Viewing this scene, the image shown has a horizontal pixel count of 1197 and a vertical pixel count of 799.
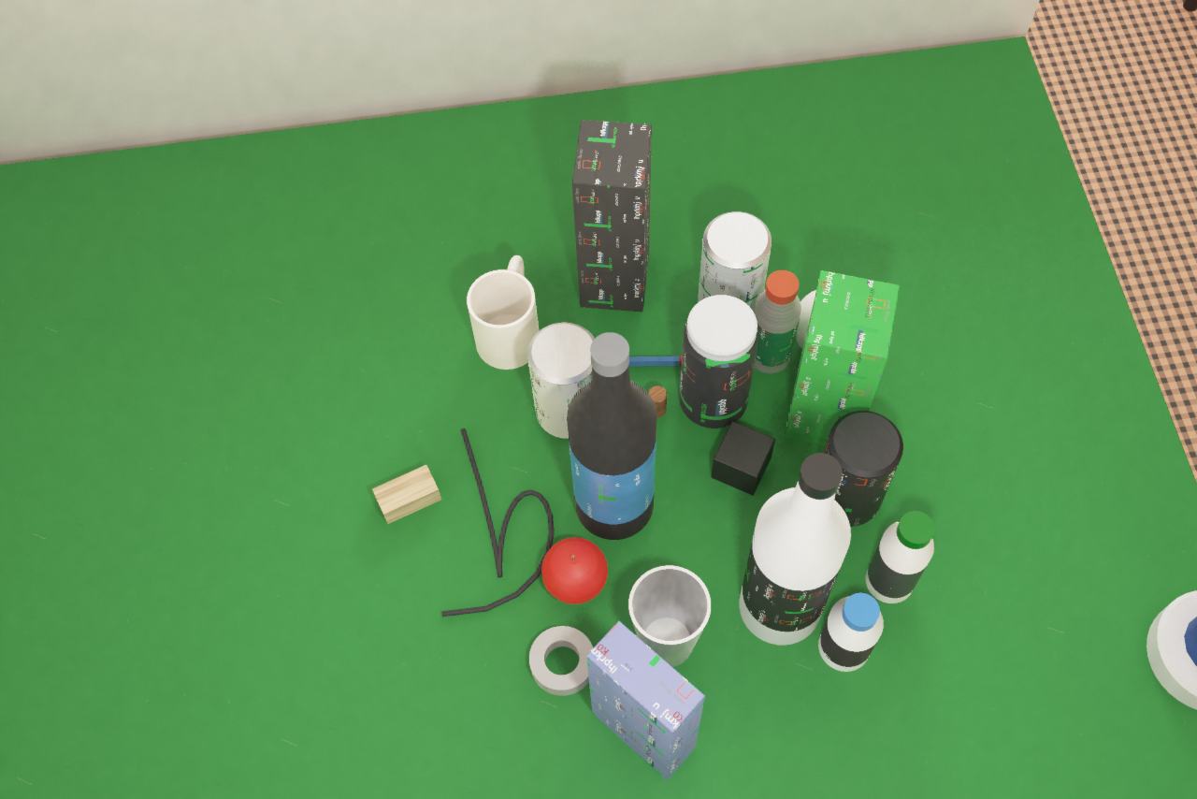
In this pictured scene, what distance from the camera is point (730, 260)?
1255 mm

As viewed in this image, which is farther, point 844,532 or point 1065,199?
point 1065,199

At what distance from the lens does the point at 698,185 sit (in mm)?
1446

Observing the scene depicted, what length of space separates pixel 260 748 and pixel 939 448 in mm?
698

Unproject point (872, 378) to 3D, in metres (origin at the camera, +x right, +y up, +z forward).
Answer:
(0.242, 0.019, 1.160)

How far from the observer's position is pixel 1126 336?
134.7 cm

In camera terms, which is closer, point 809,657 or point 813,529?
point 813,529

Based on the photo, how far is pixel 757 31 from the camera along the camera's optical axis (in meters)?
1.487

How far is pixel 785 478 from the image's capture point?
1283mm

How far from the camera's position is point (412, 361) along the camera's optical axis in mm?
1352

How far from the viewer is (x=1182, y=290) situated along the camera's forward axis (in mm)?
2320

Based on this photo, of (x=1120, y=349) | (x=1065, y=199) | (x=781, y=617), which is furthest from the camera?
(x=1065, y=199)

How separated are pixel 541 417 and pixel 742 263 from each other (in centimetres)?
24.4

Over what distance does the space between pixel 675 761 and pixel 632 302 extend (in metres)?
0.474

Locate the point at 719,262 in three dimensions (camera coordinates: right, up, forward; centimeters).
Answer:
(11.6, 13.1, 125.8)

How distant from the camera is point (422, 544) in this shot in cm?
126.0

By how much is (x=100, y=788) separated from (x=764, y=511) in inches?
24.95

